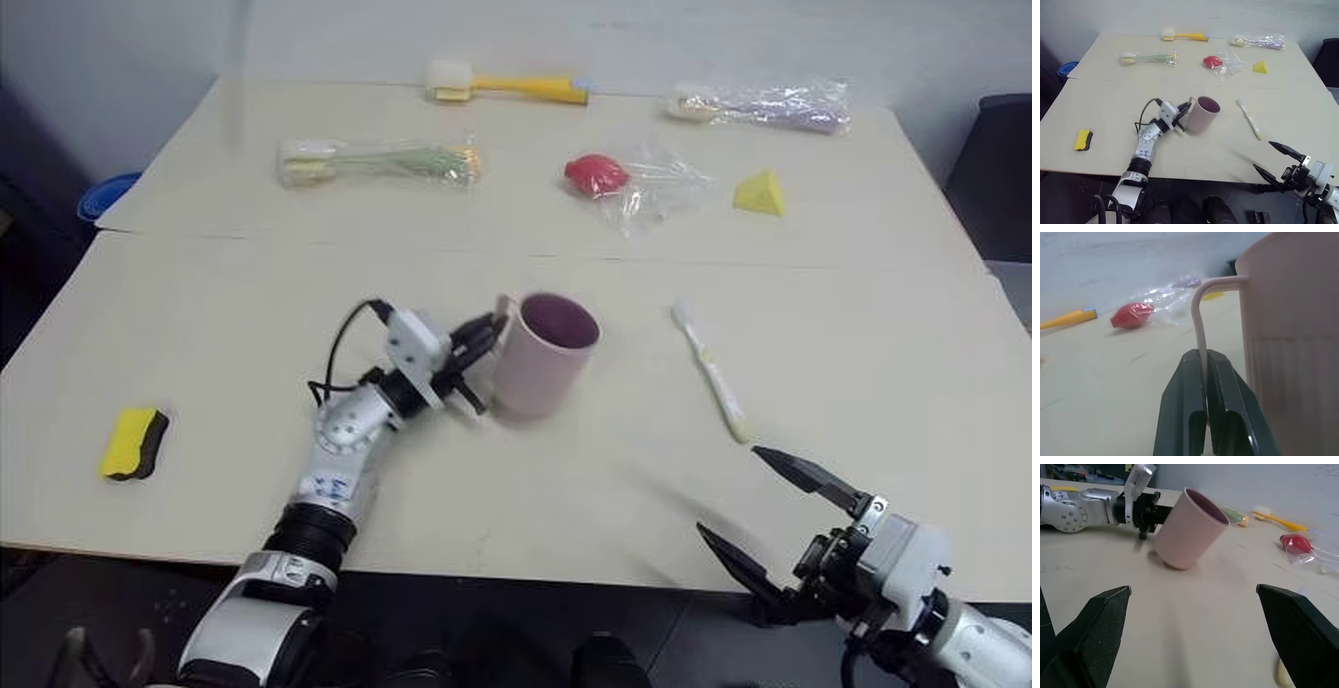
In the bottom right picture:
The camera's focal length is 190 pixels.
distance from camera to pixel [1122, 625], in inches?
Approximately 3.5 in.
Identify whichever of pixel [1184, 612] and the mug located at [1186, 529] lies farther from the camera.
the mug located at [1186, 529]
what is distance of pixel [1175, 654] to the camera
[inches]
I'd say 6.6 in.
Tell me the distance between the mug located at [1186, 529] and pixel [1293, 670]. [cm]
Around 20.4 cm, point to point.
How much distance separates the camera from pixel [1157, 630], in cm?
About 18.4 cm from the camera.
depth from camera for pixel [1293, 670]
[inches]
2.8 in from the camera.
